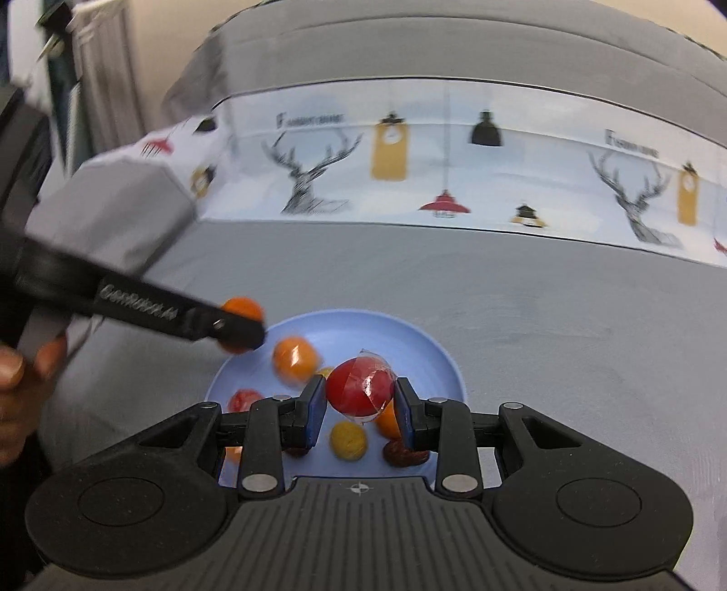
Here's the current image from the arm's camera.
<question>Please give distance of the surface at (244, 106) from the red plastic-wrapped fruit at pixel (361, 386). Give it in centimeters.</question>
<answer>66.3 cm</answer>
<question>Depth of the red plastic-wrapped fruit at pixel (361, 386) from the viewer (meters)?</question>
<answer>0.136 m</answer>
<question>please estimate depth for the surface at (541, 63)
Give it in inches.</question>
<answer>16.6 in</answer>
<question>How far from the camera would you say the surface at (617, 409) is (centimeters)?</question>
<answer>22.1 cm</answer>
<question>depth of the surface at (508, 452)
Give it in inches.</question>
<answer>2.9 in</answer>
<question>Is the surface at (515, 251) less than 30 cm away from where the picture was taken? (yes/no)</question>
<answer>No</answer>
